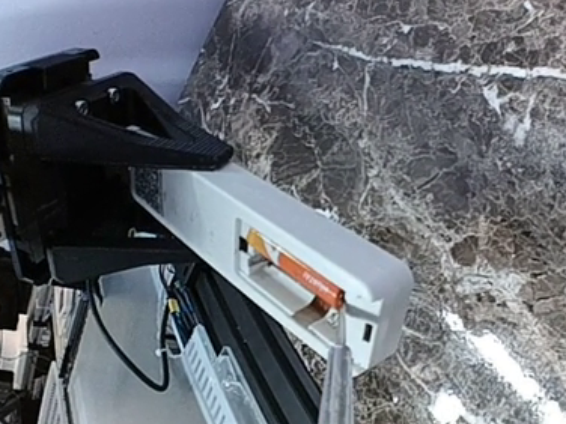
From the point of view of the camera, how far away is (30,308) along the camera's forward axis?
1233 millimetres

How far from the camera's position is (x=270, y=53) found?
1.541 ft

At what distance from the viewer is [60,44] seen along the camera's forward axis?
1.948ft

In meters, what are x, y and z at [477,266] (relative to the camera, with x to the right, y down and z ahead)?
(0.094, 0.026, 0.237)

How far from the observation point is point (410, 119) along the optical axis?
0.981ft

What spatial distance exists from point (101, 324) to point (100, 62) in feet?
1.22

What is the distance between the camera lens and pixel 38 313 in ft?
3.86

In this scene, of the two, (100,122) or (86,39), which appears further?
(86,39)

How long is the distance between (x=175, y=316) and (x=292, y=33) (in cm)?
29.7

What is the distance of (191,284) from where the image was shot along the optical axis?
1.605 ft

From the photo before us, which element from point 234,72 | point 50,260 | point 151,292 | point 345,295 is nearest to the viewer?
point 345,295

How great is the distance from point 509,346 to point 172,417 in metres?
0.36

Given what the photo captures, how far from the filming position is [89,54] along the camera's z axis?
8.79 inches

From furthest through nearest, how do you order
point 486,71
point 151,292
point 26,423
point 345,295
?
point 26,423
point 151,292
point 486,71
point 345,295

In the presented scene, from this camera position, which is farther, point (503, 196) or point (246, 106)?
point (246, 106)

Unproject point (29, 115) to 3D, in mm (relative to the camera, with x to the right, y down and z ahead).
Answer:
(-97, -37, 180)

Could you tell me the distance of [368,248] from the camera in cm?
14.8

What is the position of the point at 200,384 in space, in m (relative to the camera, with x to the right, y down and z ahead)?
(-0.074, 0.151, 0.437)

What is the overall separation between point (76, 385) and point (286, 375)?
2.057ft

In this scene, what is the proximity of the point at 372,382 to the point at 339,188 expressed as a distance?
0.13 metres

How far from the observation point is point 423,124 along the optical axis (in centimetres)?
28.8

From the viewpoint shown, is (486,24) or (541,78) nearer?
(541,78)

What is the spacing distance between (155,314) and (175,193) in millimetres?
386
